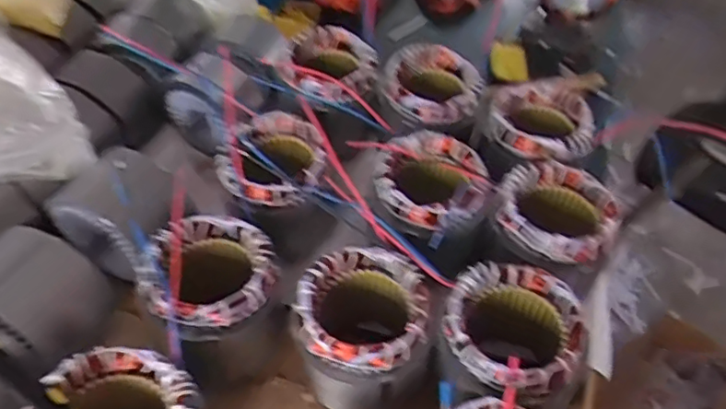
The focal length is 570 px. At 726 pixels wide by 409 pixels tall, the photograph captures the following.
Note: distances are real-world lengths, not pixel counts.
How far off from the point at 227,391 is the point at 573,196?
50.3cm

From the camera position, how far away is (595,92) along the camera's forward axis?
45.63 inches

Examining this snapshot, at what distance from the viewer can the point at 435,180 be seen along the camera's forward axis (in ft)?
2.649

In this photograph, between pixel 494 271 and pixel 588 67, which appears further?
pixel 588 67

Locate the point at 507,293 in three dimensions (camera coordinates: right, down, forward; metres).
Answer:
(0.164, 0.101, 0.643)

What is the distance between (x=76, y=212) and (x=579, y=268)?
23.75 inches

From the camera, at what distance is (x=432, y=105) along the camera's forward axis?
79.6cm

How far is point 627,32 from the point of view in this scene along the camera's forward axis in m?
1.999

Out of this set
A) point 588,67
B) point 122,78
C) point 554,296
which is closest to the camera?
point 554,296

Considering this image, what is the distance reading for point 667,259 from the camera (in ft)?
6.431

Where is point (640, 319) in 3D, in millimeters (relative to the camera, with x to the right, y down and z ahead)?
(889, 367, 1810)

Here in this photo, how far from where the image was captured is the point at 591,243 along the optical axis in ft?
2.144

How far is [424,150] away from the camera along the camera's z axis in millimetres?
761

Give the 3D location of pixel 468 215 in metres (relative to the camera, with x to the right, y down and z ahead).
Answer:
(0.130, 0.013, 0.698)

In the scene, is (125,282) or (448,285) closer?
(448,285)

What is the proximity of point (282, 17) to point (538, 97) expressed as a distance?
1.745ft

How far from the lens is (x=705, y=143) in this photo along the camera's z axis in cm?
129.1

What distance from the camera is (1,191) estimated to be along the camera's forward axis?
70.9 cm

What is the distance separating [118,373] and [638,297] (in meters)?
1.683

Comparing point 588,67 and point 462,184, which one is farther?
point 588,67

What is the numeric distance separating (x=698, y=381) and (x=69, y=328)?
1314 mm

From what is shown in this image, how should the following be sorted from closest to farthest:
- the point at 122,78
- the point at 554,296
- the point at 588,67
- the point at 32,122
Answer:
the point at 554,296, the point at 32,122, the point at 122,78, the point at 588,67

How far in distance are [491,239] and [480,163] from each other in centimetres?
10.2
